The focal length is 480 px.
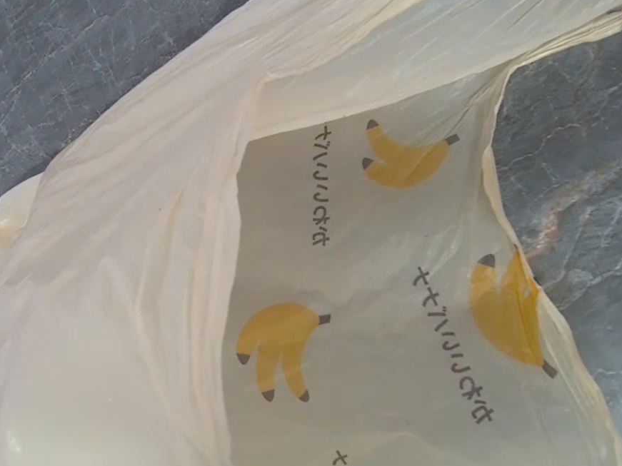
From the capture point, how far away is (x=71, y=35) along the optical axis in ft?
1.180

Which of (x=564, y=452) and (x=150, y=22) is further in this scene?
(x=150, y=22)

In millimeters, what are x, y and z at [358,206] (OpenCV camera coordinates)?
(25, -15, 298)

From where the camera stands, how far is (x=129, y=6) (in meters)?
0.348

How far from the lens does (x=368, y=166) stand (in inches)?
11.68

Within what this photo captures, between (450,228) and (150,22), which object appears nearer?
(450,228)

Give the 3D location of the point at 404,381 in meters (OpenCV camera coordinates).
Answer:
(0.050, 0.079, 0.287)

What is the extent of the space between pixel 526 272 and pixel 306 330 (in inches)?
4.84

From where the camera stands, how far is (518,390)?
0.275 m

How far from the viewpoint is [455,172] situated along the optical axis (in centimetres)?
28.9

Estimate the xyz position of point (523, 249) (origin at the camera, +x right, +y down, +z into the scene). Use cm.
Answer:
(11.0, 0.8, 28.4)

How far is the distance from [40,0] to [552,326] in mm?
425

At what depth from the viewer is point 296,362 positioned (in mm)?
299

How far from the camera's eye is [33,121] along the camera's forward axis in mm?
367

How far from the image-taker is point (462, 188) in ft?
0.945

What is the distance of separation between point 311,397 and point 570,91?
0.209 metres

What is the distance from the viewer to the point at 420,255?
292 millimetres

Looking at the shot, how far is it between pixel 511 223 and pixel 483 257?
2.3 cm

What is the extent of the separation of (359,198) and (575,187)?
0.355ft

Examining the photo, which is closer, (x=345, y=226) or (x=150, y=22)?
(x=345, y=226)

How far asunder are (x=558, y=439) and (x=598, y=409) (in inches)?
0.96
